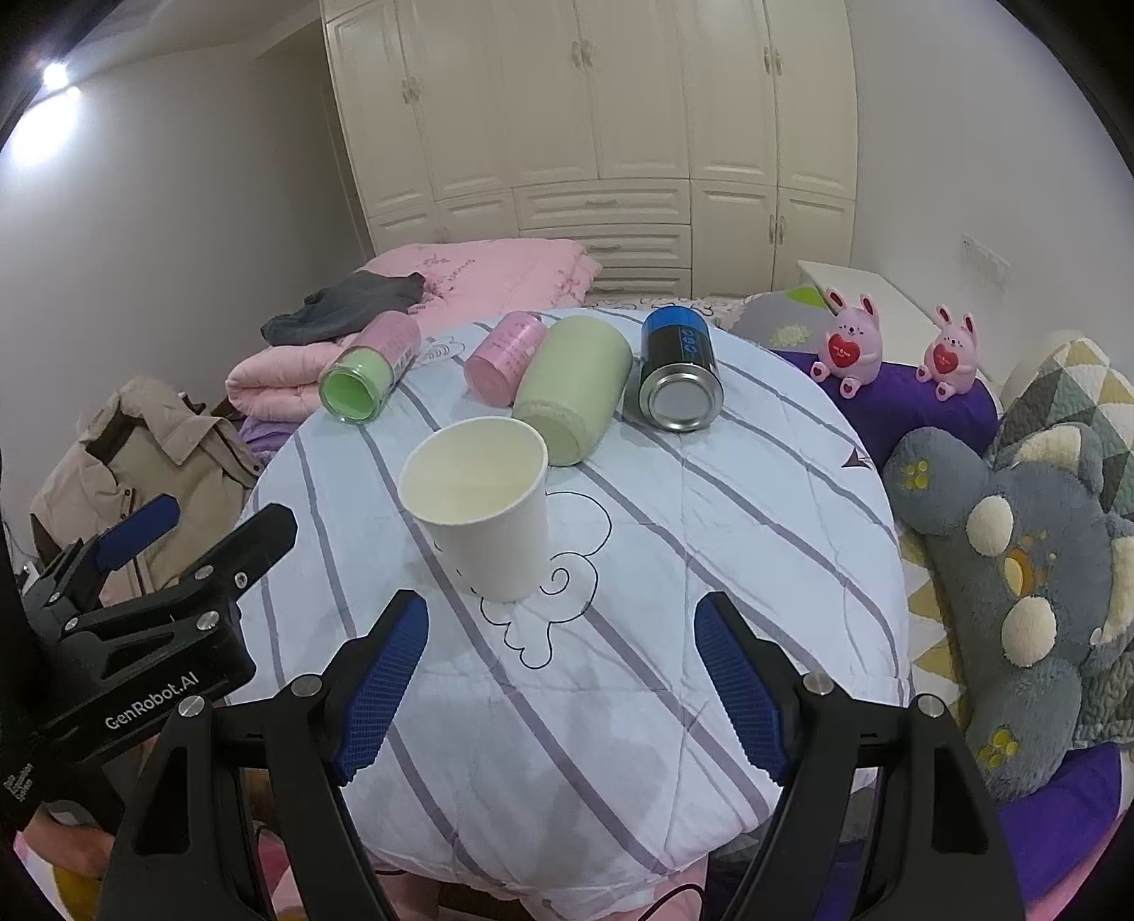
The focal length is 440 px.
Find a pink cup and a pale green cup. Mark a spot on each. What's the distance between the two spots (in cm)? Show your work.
Pink cup: pixel (505, 351), depth ≈ 36.4 cm
Pale green cup: pixel (574, 387), depth ≈ 30.1 cm
Offset in the image plane ≈ 7.4 cm
Depth offset = 36.4 − 30.1 = 6.3 cm
Straight-line distance = √(offset in the image plane² + depth offset²) = √(7.4² + 6.3²) = 9.7 cm
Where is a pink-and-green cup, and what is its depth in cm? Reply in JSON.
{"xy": [360, 373], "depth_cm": 37.6}
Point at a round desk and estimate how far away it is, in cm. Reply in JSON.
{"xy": [744, 510], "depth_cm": 27.5}
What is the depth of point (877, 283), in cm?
122.7
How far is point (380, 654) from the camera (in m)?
0.085
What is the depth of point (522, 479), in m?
0.226
